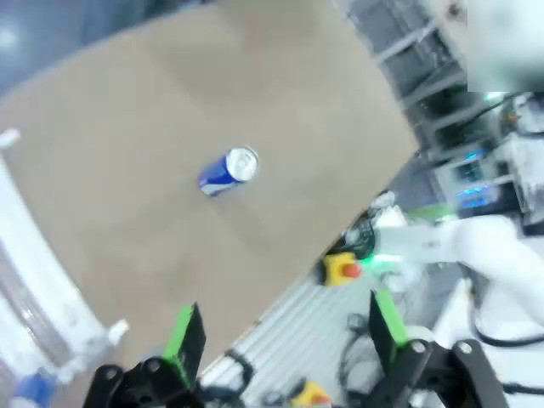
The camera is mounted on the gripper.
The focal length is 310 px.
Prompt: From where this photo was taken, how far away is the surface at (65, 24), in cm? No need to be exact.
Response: about 109 cm

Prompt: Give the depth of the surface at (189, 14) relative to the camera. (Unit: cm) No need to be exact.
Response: about 53 cm

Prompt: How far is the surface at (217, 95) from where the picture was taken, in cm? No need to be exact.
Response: about 54 cm

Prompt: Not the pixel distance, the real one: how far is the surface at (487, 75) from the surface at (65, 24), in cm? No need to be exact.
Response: about 293 cm

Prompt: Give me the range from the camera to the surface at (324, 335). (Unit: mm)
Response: about 784 mm

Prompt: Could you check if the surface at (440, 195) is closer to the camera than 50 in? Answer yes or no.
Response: no

